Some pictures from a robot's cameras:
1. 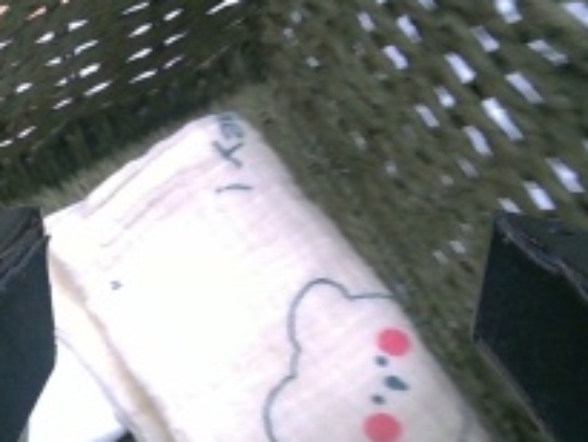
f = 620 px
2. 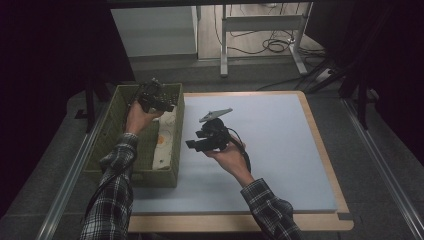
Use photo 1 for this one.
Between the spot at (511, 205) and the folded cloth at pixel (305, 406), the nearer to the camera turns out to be the spot at (511, 205).
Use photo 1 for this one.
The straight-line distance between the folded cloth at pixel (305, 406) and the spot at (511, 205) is 3.1 inches.
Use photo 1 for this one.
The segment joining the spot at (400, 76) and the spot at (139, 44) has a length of 3.2 inches.
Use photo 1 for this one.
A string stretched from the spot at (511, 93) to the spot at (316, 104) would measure 3.2 inches.
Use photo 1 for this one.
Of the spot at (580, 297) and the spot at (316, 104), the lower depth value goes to the spot at (580, 297).
